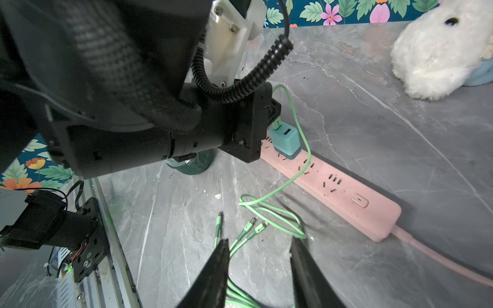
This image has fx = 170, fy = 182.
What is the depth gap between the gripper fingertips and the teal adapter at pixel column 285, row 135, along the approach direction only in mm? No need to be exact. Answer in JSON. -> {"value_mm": 163}
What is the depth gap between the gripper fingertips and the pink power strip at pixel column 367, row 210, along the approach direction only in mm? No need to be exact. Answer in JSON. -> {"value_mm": 87}
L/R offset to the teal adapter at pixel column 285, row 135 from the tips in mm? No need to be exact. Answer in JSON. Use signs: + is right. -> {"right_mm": 41}
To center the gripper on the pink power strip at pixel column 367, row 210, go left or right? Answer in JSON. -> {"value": "right"}
